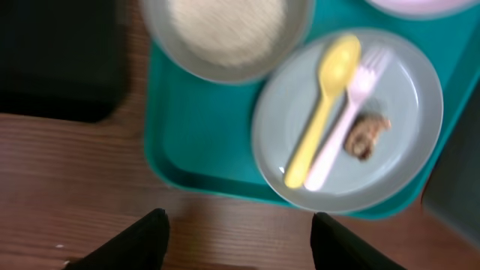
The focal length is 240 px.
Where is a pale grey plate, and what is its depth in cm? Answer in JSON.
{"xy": [362, 183], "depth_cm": 27.5}
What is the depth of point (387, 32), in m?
0.226
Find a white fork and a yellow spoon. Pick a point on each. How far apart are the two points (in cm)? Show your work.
White fork: pixel (376, 60), depth ≈ 22.6 cm
Yellow spoon: pixel (337, 67), depth ≈ 22.0 cm
Difference across the image ≈ 4.0 cm
Depth difference = 22.6 - 22.0 = 0.6 cm
Total distance = sqrt(difference across the image^2 + depth difference^2) = sqrt(4.0^2 + 0.6^2) = 4.0 cm
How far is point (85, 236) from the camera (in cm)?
29.8
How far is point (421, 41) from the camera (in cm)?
22.9
